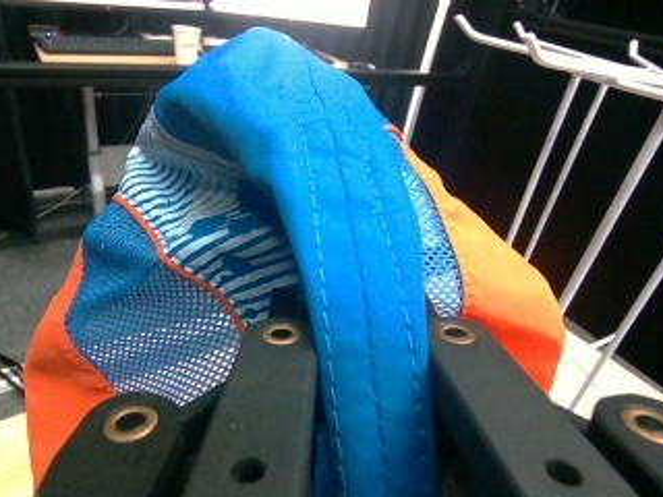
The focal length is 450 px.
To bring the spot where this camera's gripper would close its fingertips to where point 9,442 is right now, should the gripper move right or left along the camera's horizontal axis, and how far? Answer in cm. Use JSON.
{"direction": "left", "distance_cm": 30.7}

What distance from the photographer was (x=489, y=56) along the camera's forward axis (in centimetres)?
149.8

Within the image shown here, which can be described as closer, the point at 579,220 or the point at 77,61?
the point at 77,61

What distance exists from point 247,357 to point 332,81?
0.210 feet

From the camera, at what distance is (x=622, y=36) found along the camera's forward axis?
117.7cm

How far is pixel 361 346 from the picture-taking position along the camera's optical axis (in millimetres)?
75

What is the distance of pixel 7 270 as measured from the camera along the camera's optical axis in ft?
4.895

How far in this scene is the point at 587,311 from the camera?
141.5 cm

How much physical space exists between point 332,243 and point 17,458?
0.467 m

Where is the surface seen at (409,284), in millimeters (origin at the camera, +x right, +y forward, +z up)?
(13, 80, -6)

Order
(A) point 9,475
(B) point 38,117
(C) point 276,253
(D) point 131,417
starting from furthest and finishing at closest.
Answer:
(B) point 38,117
(A) point 9,475
(C) point 276,253
(D) point 131,417

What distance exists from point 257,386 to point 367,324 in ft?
0.072

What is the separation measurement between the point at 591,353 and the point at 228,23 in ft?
4.967

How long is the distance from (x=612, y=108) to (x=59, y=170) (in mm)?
2106

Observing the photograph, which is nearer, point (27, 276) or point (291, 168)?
point (291, 168)

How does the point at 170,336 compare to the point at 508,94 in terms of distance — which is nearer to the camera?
the point at 170,336

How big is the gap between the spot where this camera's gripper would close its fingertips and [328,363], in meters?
0.041

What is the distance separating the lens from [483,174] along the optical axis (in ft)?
5.390

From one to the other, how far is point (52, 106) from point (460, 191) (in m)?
1.693

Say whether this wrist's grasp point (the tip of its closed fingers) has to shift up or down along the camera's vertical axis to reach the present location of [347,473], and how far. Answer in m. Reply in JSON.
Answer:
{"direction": "down", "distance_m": 0.028}

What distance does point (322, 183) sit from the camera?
85 mm

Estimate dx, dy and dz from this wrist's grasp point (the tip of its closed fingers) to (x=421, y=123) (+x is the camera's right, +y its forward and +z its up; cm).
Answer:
(37.2, 179.8, 53.3)

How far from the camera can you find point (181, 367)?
0.366 feet

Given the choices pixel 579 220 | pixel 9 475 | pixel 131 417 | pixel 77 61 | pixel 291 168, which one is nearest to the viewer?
pixel 131 417

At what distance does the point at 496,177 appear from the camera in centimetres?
160.5

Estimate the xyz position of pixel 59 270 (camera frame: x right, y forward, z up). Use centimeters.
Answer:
(-98.1, 154.8, -7.8)

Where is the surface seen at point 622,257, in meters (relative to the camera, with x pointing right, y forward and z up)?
(0.810, 1.307, -0.026)
